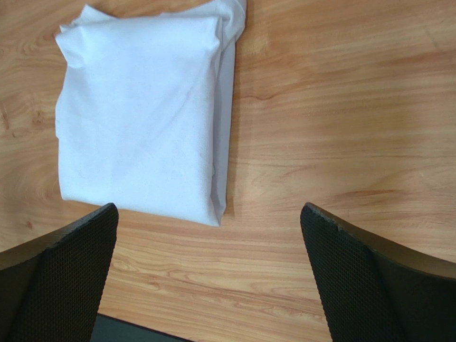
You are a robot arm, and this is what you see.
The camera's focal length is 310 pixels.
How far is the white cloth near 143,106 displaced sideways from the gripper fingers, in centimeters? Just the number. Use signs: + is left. 6.5
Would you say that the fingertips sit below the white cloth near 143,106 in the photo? Yes.
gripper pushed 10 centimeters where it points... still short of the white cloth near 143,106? Yes.
